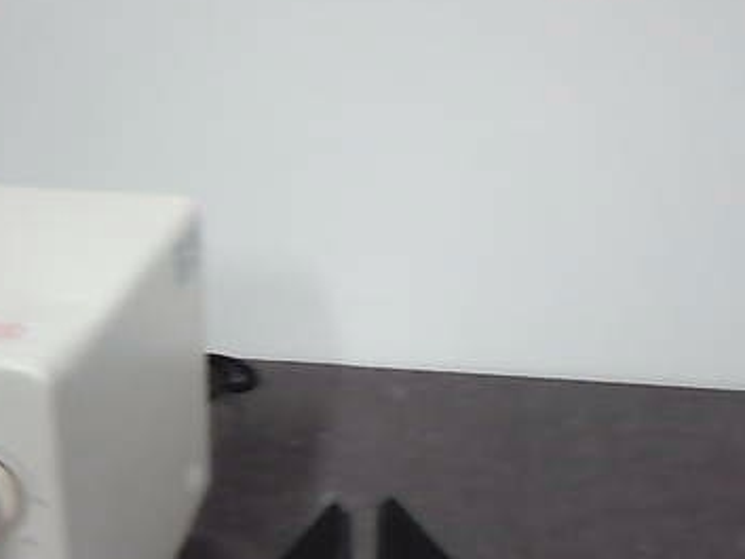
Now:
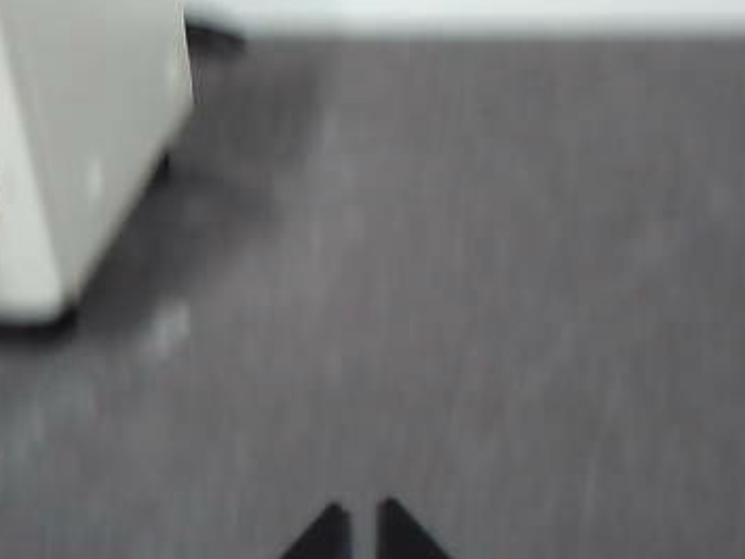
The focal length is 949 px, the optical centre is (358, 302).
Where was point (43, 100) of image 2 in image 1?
out of view
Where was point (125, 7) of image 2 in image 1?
[161, 453]
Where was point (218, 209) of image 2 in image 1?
out of view
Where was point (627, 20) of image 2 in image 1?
[596, 371]
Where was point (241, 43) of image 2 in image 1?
[250, 379]
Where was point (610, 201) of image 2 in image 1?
out of view
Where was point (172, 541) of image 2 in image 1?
out of view
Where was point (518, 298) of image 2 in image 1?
out of view
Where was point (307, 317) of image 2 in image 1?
out of view
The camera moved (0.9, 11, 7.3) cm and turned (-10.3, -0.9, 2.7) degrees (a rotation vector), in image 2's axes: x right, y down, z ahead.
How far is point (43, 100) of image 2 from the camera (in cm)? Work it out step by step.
Same point in image 1: out of view, so can't triangulate
Depth ≈ 30.2 cm
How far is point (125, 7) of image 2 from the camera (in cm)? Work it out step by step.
Same point in image 1: (161, 453)
Lens distortion: small
Without the rotation = (161, 453) rotated by (10.3, 0.9, -2.7) degrees = (182, 290)
Parallax in y = 290 - 7 = 283 px
Pixels from centre = 290 - 302 = -12 px
Depth = (focal length × move down - pixels from centre × move ahead) / parallax = (949 × 11 - (-12) × 7.3) / 283 = (10439 - (-87.6)) / 283 = 10526.6 / 283 = 37.2 cm
